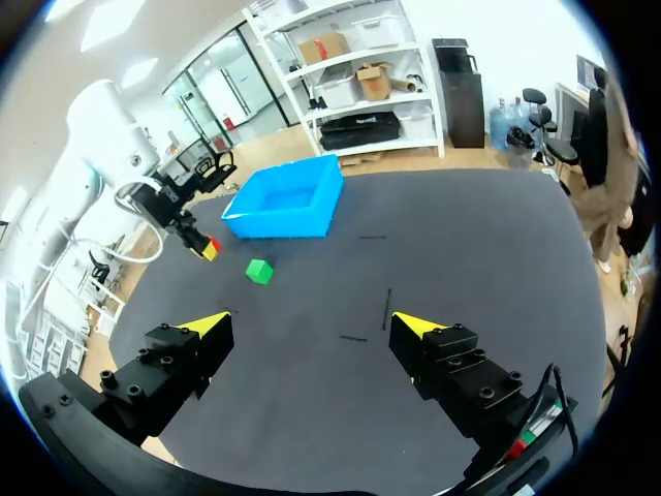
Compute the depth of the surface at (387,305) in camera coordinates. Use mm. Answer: roughly 263 mm
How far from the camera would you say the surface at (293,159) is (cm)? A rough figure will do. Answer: roughly 236 cm
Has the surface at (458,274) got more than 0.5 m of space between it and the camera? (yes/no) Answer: no
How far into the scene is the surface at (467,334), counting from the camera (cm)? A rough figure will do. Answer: roughly 7 cm
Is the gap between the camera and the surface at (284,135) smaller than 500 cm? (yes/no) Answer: yes
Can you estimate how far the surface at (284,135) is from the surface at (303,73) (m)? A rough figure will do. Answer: roughly 2.00 m
